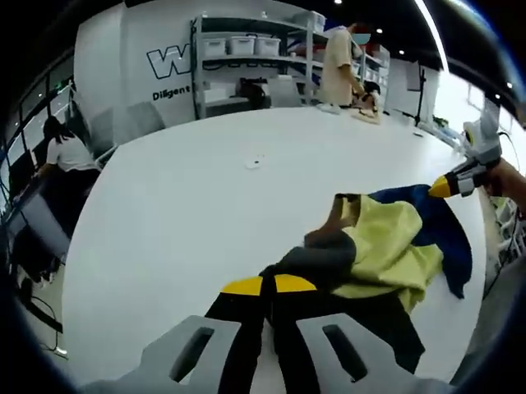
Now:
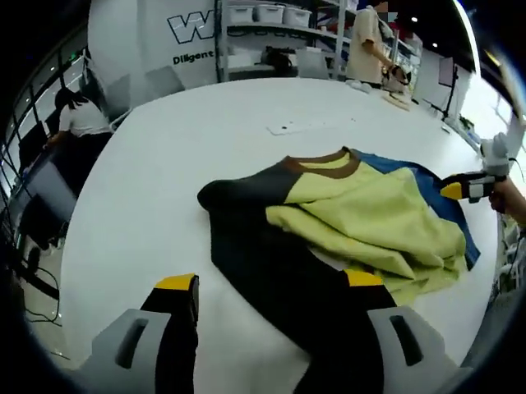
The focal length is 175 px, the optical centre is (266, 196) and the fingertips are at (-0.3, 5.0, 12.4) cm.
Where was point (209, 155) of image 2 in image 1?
[191, 193]
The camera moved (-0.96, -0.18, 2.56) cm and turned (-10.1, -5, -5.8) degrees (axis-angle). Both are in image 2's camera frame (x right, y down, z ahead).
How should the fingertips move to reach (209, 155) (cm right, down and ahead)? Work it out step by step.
Same point in image 1: (191, 193)
Lens distortion: small
Corrected for the turn = (191, 193) rotated by (10.1, 5, 5.8) degrees = (209, 156)
Shift in y = 156 - 155 = 1 px, too small to triangulate
Estimated depth ≈ 27.8 cm
Right of the camera ≈ -9.7 cm
Down from the camera ≈ -7.0 cm
From the fingertips = (right, down, depth) - fingertips = (-9.7, -7.0, 27.8) - (-0.3, 5.0, 12.4) = (-9.4, -12.0, 15.4) cm
Would the fingertips close on that exact spot? no
